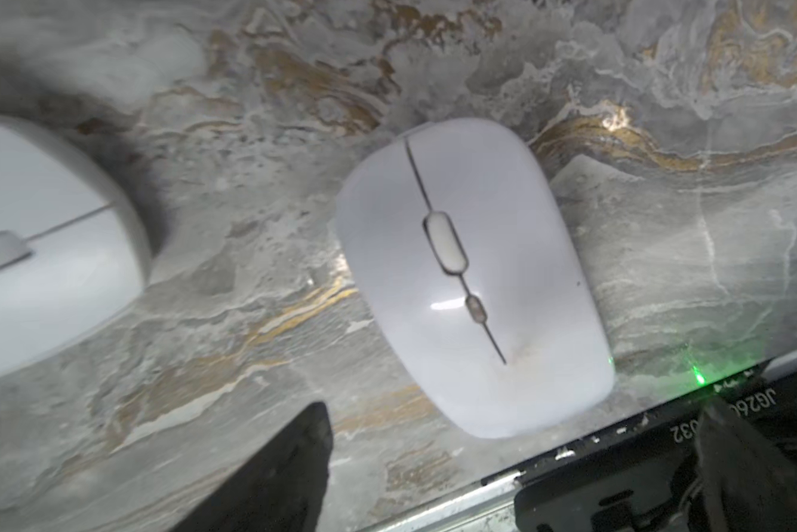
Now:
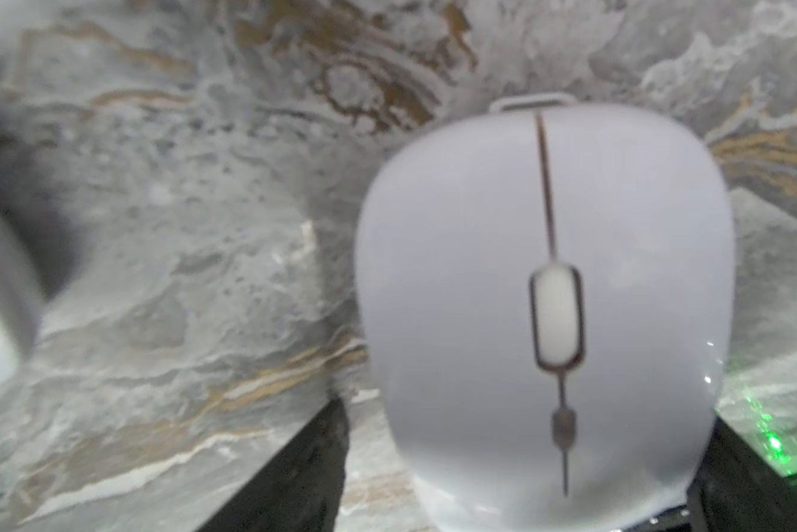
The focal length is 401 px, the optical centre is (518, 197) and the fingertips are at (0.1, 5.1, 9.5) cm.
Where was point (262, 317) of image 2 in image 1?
[284, 266]
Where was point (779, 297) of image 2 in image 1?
[633, 231]
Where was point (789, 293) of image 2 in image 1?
[639, 228]
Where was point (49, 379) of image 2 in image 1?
[144, 322]
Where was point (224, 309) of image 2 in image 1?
[259, 262]
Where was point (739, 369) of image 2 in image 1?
[624, 292]
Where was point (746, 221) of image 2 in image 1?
[592, 176]
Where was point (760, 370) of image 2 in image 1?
[639, 292]
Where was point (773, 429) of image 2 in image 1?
[667, 345]
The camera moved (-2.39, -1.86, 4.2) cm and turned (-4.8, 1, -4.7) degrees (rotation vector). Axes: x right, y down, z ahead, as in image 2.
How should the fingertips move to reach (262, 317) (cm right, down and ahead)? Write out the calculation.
Same point in image 1: (284, 266)
Lens distortion: small
Corrected for the turn = (284, 266) rotated by (4.8, -1, 4.7) degrees = (273, 213)
Shift in y = 213 − 317 = -104 px
Pixels from centre = 213 − 197 = 16 px
Depth = (focal length × move down − pixels from centre × move ahead) ÷ shift = (401 × (-1.86) − 16 × 4.2) ÷ (-104) = (-745.86 − 67.2) ÷ (-104) = -813.06 ÷ (-104) = 7.8 cm
Right of the camera = (x − centre x) × depth ÷ focal length = (262 − 518) × 7.8 ÷ 401 = -5.0 cm
Down from the camera = (y − centre y) × depth ÷ focal length = (317 − 197) × 7.8 ÷ 401 = 2.3 cm
Offset = (right, down, depth) − fingertips = (-5.0, 2.3, 7.8) − (0.1, 5.1, 9.5) = (-5.1, -2.8, -1.7) cm
Is that point where the fingertips would close? no
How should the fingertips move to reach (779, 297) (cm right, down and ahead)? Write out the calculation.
Same point in image 1: (633, 231)
Lens distortion: small
Corrected for the turn = (633, 231) rotated by (4.8, -1, 4.7) degrees = (623, 206)
Shift in x = 623 − 779 = -156 px
Pixels from centre = 623 − 518 = 105 px
Depth = (focal length × move right − pixels from centre × move ahead) ÷ shift = (401 × (-2.39) − 105 × 4.2) ÷ (-156) = (-958.39 − 441) ÷ (-156) = -1399.39 ÷ (-156) = 9.0 cm
Right of the camera ≈ 5.9 cm
Down from the camera ≈ 2.1 cm
Offset = (right, down, depth) − fingertips = (5.9, 2.1, 9.0) − (0.1, 5.1, 9.5) = (5.8, -3.0, -0.5) cm
Is that point where the fingertips would close? no
